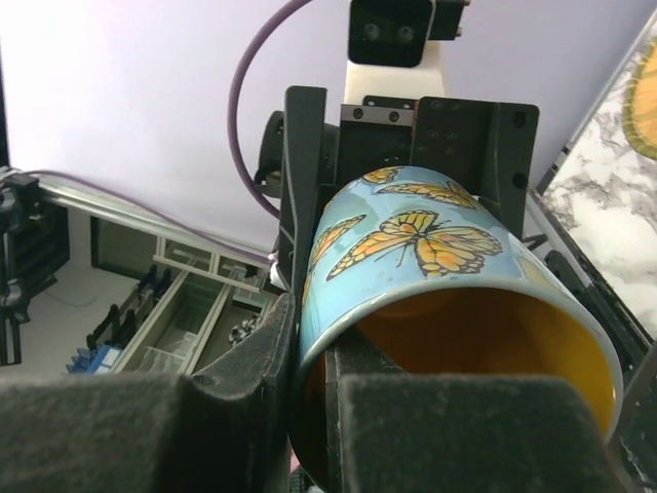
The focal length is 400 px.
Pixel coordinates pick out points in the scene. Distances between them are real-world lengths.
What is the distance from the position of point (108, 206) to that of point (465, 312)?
2.523 feet

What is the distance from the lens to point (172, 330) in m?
2.839

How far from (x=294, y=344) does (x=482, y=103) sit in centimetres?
17.0

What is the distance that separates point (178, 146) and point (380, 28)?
1.913 feet

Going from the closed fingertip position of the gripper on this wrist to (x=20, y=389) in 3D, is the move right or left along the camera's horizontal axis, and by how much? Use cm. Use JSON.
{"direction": "left", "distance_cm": 2.0}

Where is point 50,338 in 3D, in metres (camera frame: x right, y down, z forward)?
(-1.799, 0.575, 2.554)

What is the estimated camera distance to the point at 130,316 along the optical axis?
8.897ft

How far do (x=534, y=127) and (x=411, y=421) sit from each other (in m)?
0.207

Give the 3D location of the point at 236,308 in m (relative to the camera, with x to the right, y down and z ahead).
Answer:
(-0.715, 0.452, 3.044)

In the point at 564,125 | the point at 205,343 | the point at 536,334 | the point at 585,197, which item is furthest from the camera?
the point at 205,343

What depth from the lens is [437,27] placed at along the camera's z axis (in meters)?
0.205

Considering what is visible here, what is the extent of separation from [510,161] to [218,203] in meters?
0.639

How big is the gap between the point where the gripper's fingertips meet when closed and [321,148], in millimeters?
87

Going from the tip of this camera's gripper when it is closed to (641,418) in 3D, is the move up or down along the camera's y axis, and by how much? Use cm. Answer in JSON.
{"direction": "down", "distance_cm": 13.0}

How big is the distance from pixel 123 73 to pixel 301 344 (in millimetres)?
707

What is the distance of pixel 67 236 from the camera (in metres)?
2.948

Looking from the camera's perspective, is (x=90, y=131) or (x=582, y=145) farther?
(x=90, y=131)

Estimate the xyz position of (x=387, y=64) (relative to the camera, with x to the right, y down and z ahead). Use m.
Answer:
(0.031, -0.103, 0.223)

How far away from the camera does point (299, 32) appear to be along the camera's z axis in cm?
59.1

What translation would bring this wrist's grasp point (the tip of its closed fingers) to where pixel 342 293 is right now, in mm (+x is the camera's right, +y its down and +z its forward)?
(9, -9, -50)

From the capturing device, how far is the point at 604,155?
50.6 cm

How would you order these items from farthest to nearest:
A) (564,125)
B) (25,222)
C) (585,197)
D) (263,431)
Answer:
(25,222) > (564,125) > (585,197) > (263,431)

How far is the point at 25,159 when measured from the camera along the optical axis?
0.761 m

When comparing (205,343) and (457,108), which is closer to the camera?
(457,108)

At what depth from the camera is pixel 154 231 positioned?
785 mm

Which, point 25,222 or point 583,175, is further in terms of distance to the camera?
point 25,222

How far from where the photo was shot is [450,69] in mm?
606
